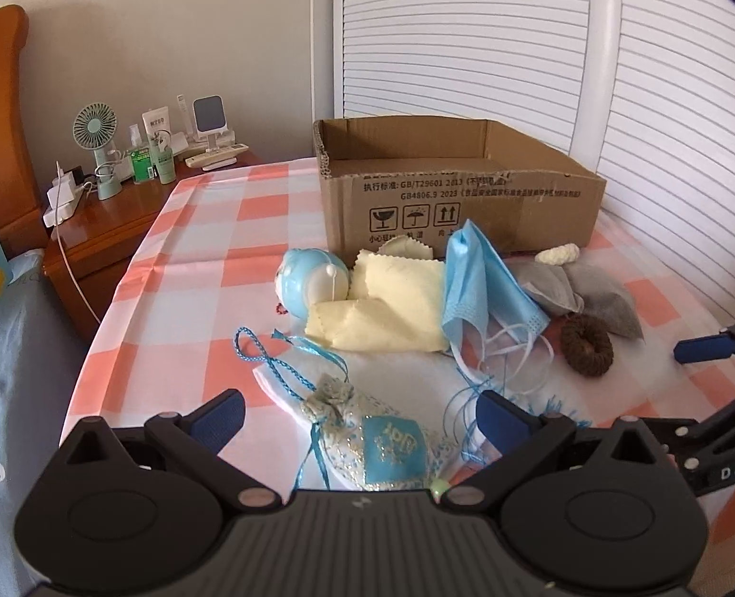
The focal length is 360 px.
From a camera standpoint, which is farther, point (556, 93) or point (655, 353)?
point (556, 93)

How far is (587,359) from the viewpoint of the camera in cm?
19.1

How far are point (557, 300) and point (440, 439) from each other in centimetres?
12.0

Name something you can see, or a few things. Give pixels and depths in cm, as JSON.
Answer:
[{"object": "yellow cloth", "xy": [389, 302], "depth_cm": 21.3}, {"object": "brown scrunchie", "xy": [586, 346], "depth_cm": 21.2}, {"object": "blue tasselled sachet", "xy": [379, 440], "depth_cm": 14.0}, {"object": "wooden nightstand", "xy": [103, 217], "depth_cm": 51.0}, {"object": "open cardboard box", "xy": [460, 203], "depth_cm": 25.2}, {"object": "blue face mask", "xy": [479, 293], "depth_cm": 18.0}]

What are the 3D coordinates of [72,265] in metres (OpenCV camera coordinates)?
(-0.488, -0.059, 0.437)

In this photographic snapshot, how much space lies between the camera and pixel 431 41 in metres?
0.61

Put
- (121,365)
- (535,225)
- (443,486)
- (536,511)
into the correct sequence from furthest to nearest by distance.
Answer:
(535,225)
(121,365)
(443,486)
(536,511)

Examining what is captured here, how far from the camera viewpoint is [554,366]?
202 millimetres

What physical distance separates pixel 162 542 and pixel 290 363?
15.4 cm

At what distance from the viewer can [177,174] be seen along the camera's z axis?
644 mm

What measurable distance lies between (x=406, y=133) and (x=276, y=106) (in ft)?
2.17

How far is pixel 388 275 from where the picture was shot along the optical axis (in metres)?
0.22

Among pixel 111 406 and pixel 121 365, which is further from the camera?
pixel 121 365

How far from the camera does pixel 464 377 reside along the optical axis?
18.4 centimetres

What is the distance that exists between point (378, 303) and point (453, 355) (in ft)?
0.18

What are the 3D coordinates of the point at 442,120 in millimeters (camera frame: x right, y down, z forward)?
(104, -249, 443)

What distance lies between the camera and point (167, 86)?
693 millimetres

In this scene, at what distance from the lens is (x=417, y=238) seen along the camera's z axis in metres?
0.27
